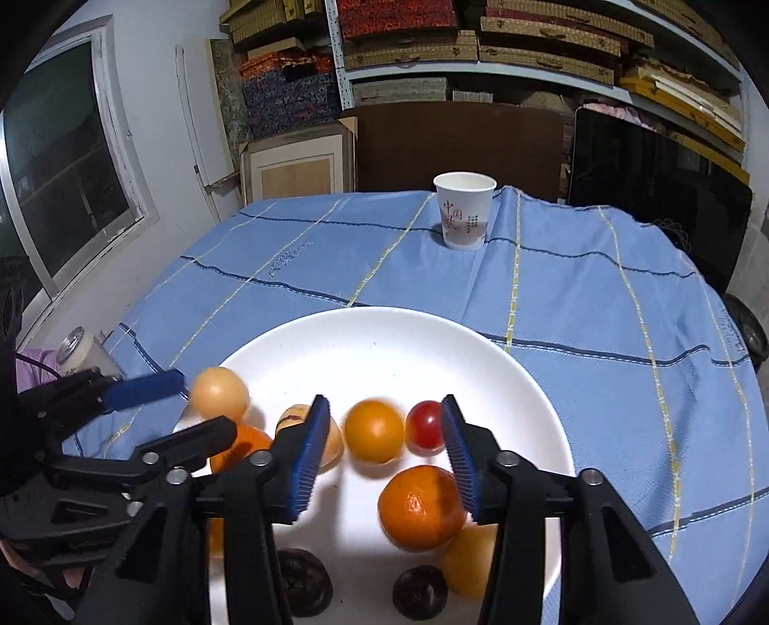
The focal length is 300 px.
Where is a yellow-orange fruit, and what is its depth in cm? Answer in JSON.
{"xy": [375, 430], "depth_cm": 15.0}
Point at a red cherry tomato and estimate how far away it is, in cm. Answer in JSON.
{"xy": [426, 427], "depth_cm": 16.1}
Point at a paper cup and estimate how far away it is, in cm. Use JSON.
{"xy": [464, 216], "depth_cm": 31.1}
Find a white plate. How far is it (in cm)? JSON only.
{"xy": [385, 313], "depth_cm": 22.6}
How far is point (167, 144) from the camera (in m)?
0.853
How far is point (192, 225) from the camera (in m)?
1.149
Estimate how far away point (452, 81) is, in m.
0.847
